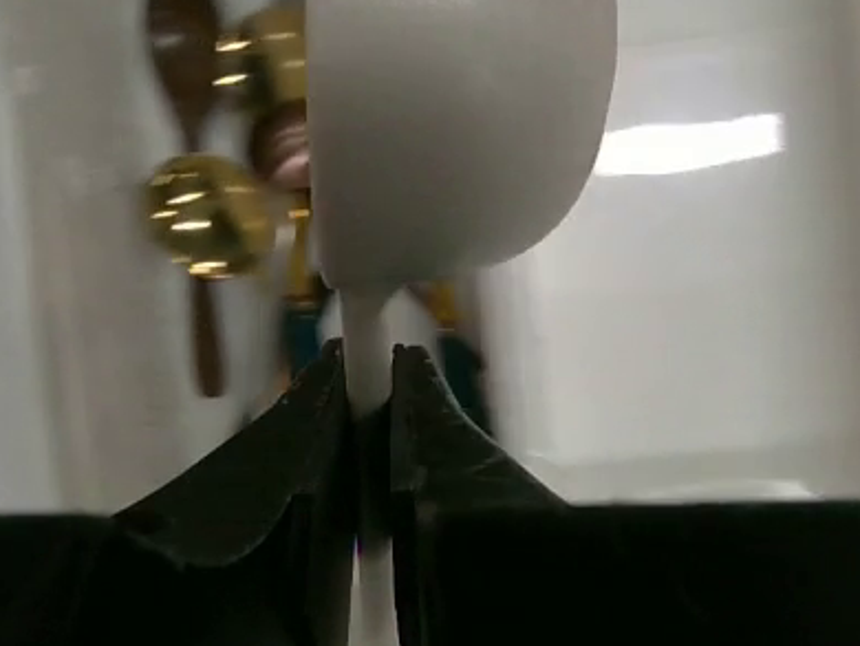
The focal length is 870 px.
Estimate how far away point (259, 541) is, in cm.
6.5
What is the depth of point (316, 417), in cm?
10.4
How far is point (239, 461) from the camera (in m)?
0.091
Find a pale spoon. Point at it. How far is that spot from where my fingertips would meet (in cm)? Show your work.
Where the fingertips would meet: at (373, 359), depth ≈ 14.9 cm
Pale spoon: at (457, 78), depth ≈ 9.9 cm
Ahead = object depth − fingertip depth = 9.9 − 14.9 = -5.0 cm
Right of the fingertips ≈ 1.2 cm
Down from the fingertips ≈ -3.8 cm
Straight-line distance = √(ahead² + right² + down²) = √((-5.0)² + 1.2² + (-3.8)²) = 6.4 cm
